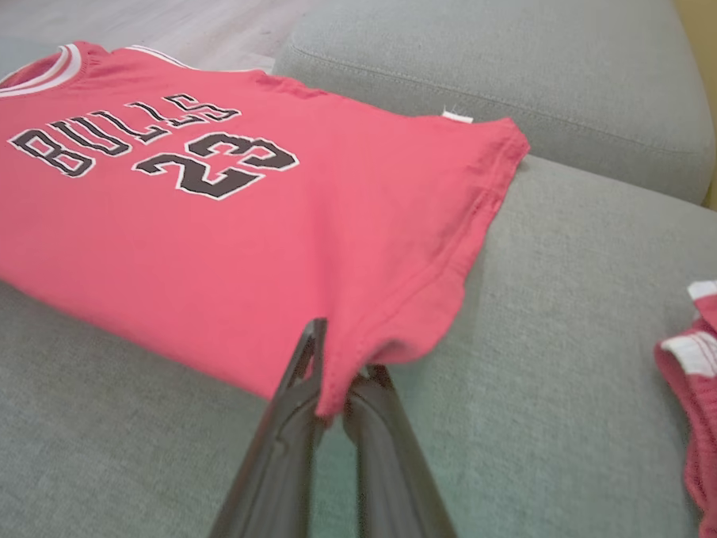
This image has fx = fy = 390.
Operator: What's the distance to the spot at (413, 190) from the camera position in centimetres? A rough figure will do.
Robot: 22 centimeters from the camera.
Operator: What is the true 3D distance from the spot at (547, 375) to the spot at (34, 209) in centimetres? A rough figure will do.
Robot: Around 27 centimeters, point to point.
Operator: In three-dimensional space, how far apart are the spot at (150, 158) and the spot at (439, 181) in centimetres? A rough figure will do.
Robot: 17 centimeters
Operator: Report the point-to-point distance between the spot at (131, 143) and the spot at (413, 190). Report lengths in centimetres. A rough figure will do.
Robot: Somewhere around 18 centimeters.
Operator: Please compare the spot at (131, 143) and the spot at (547, 375) and say which is nearer to the camera.
Robot: The spot at (547, 375) is nearer.
Operator: What depth would a depth sensor at the camera report for the spot at (150, 158) in centimetres? A rough figure will do.
Robot: Approximately 23 centimeters.
